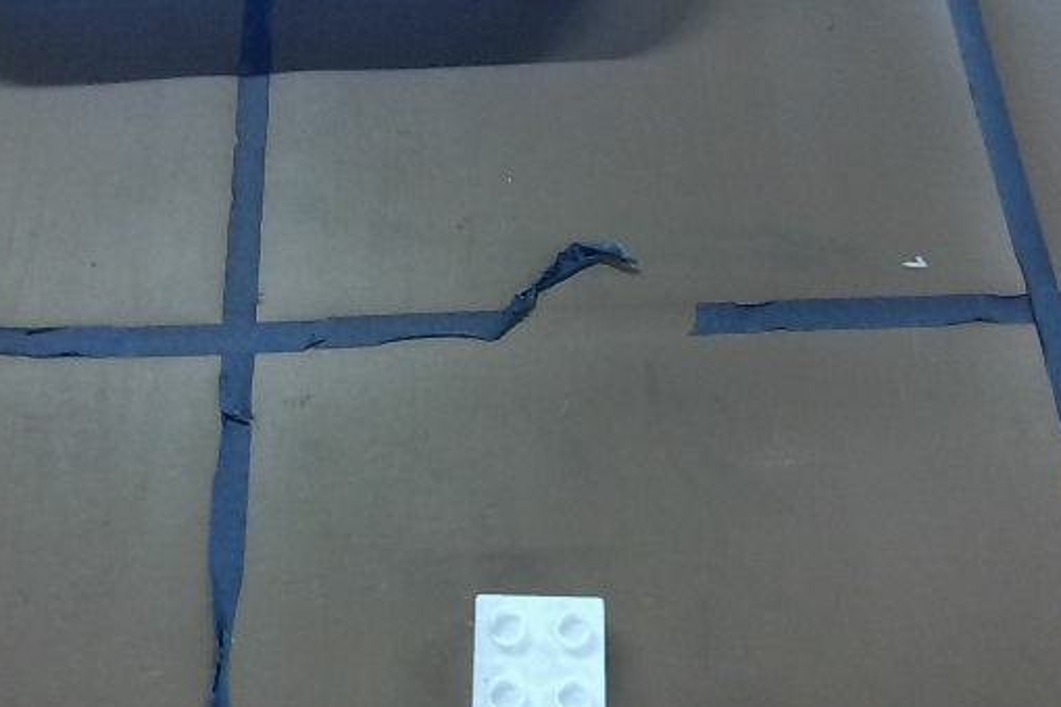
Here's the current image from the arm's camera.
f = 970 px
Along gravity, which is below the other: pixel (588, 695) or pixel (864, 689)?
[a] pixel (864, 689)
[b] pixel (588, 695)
[a] pixel (864, 689)
